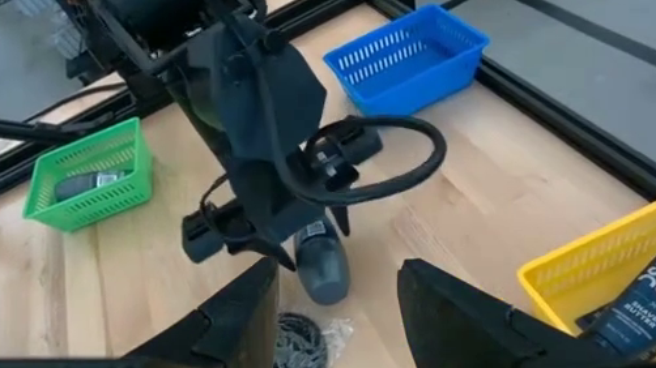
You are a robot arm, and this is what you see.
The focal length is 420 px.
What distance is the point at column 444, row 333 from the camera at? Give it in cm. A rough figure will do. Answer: 8
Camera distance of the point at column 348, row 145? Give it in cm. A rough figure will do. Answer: 34
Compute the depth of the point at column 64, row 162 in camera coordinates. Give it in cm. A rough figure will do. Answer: 55
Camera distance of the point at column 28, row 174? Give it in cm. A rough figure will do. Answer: 61
